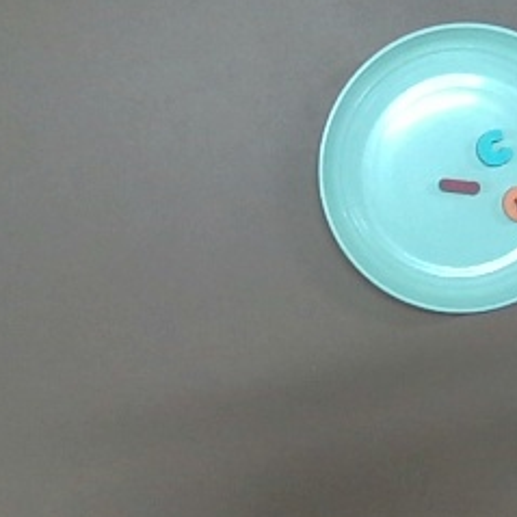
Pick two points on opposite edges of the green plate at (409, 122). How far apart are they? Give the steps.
Real span ~ 19.7 cm
Edge pixels: (462, 24), (462, 312)
Span in the image = 312 - 24 = 288 px
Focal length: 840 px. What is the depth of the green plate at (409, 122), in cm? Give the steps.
Depth = focal length * real span / span in the image = 840 * 19.7 / 288 = 57.5 cm
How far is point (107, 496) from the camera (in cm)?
63.0
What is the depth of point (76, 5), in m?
0.588
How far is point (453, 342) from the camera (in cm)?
61.1
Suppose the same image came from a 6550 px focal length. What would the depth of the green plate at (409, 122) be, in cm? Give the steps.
Depth = focal length * real span / span in the image = 6550 * 19.7 / 288 = 448.0 cm
